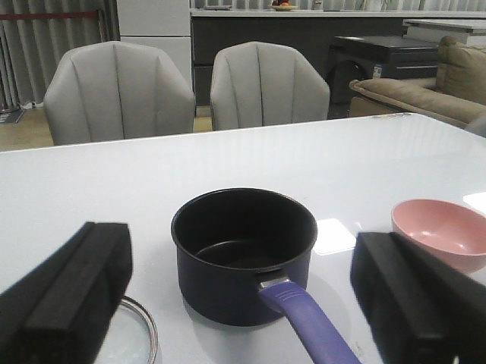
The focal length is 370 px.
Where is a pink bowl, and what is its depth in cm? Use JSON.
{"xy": [448, 229], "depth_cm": 54.5}
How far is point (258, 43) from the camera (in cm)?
148.3
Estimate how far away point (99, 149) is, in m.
0.852
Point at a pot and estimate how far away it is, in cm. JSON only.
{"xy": [245, 240], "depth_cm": 53.2}
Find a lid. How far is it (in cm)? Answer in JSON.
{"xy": [130, 339], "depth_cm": 39.1}
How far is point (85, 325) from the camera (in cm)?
7.4
